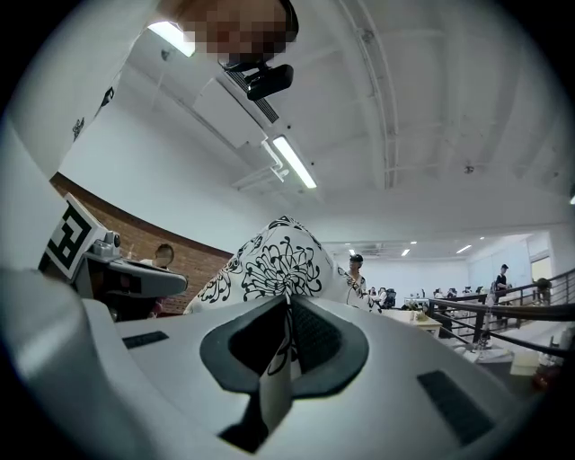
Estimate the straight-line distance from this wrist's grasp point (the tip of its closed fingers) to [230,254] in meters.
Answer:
3.050

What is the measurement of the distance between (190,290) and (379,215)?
4170mm

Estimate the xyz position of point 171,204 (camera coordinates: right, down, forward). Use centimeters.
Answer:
(-193.3, -39.3, 177.8)

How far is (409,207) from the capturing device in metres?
2.372

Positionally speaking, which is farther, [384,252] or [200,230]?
[384,252]

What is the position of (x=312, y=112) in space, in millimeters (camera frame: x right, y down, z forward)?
(348, -1781, 1693)

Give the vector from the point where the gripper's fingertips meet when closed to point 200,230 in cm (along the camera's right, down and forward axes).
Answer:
(-161.2, -1.6, 210.6)

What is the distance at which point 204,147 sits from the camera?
218.5 centimetres

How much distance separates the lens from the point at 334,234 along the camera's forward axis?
3.183m

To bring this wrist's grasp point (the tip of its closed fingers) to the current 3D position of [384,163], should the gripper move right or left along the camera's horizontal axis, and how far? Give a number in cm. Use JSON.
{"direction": "right", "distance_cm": 192.8}

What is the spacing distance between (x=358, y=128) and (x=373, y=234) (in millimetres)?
2097

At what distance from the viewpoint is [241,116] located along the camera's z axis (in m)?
1.337

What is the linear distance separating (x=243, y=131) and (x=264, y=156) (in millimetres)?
943

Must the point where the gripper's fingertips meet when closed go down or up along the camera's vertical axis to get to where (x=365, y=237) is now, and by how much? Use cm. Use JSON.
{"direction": "down", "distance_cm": 15.1}

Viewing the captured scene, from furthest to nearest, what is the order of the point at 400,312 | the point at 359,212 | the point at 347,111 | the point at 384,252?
the point at 384,252, the point at 359,212, the point at 400,312, the point at 347,111

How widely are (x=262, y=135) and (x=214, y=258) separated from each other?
2366 mm

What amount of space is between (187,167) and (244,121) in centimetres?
140.7

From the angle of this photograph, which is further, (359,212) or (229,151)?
(359,212)

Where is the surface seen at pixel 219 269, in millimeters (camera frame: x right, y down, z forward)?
(-1456, 849, 2576)

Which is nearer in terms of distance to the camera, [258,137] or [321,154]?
[258,137]

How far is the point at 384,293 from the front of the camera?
14.844ft

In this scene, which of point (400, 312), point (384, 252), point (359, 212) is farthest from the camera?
point (384, 252)

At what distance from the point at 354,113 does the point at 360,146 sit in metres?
0.660

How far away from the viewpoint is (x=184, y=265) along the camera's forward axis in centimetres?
200.2

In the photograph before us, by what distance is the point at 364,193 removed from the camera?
3.062m

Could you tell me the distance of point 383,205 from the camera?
8.939ft

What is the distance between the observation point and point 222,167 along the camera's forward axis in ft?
8.370
